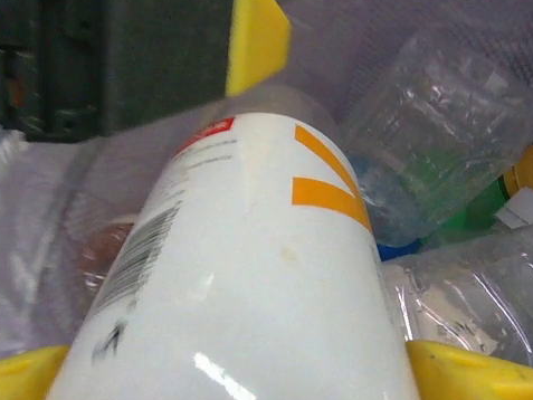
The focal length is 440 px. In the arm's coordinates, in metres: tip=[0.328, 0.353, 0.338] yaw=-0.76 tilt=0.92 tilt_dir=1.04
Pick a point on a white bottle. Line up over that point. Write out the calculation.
White bottle: at (245, 267)
Where the gripper would land: (239, 364)
Gap right in the picture ≈ 0.008 m
Gap up in the picture ≈ 0.015 m
Picture right, in the arm's axes = (cos(yaw), sin(yaw)) = (cos(-0.76), sin(-0.76)) = (0.725, -0.689)
Picture up, in the arm's axes = (-sin(yaw), cos(yaw)) = (0.689, 0.725)
Move = gap right · picture right + gap up · picture up = 0.008 · (0.725, -0.689) + 0.015 · (0.689, 0.725) = (0.016, 0.005) m
Goal = tip + move = (0.328, 0.353) + (0.016, 0.005) = (0.344, 0.358) m
Length of the move = √(0.016² + 0.005²) = 0.017 m
Lined up to begin with (within 0.02 m)? 0.017 < 0.02, so yes
